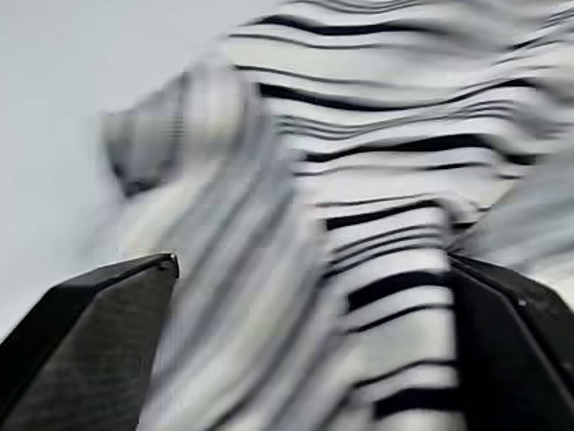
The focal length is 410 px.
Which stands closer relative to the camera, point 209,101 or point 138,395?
point 138,395

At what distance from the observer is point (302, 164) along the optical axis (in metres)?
0.11

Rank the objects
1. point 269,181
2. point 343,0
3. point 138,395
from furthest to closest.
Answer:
point 343,0
point 269,181
point 138,395

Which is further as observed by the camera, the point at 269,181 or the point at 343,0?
the point at 343,0

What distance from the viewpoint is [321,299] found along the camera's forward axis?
9.0 centimetres

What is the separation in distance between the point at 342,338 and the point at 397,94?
2.71 inches

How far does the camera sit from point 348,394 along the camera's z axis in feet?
0.26

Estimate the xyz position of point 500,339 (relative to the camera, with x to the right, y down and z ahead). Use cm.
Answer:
(3.5, 2.0, 6.5)

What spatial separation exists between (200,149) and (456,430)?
0.09 metres

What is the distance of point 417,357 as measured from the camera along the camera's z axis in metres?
0.08

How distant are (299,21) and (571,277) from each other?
0.12 metres

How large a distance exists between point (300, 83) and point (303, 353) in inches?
3.14

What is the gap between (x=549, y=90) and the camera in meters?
0.10

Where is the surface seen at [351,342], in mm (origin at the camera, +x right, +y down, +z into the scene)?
(13, 26, 84)

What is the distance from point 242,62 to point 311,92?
0.103 ft

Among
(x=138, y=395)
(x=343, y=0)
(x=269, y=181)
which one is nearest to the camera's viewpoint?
(x=138, y=395)

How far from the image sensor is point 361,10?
145 mm

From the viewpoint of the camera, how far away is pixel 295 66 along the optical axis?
0.442ft

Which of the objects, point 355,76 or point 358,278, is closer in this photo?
point 358,278

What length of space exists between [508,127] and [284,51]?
77mm

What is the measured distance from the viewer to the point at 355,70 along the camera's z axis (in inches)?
4.90

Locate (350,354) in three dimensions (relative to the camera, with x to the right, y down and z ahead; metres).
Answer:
(0.013, 0.029, 0.083)

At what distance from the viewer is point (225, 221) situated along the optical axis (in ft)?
0.35
